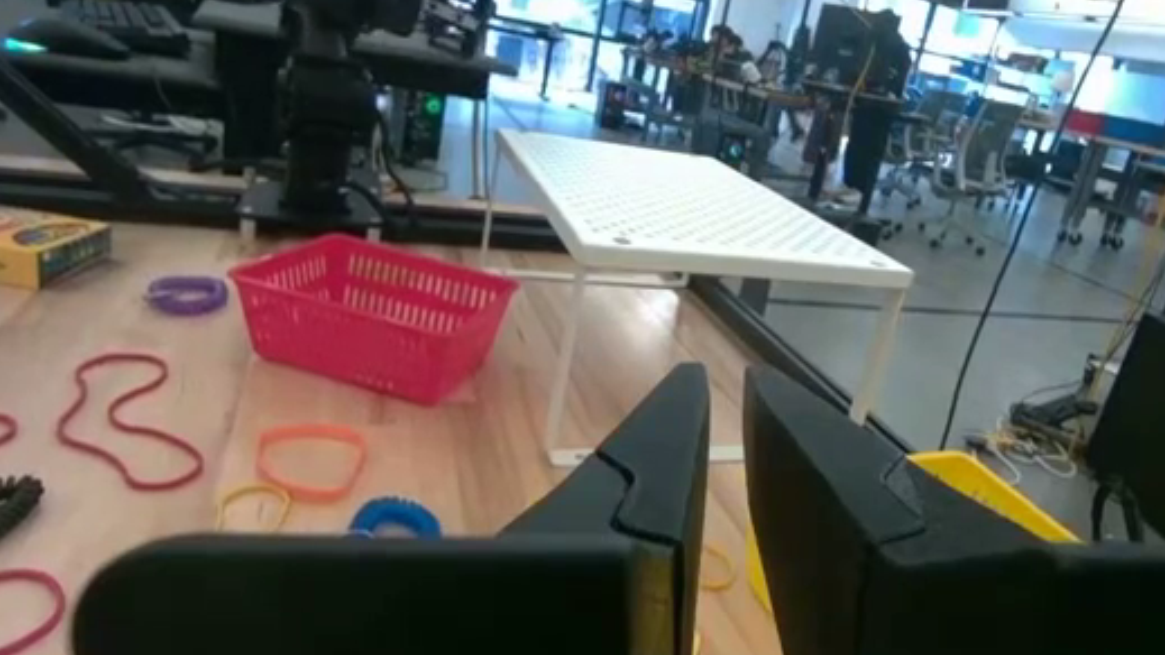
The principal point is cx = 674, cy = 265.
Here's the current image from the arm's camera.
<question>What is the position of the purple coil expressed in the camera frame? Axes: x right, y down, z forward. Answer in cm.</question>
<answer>(-35.1, 1.9, 52.2)</answer>
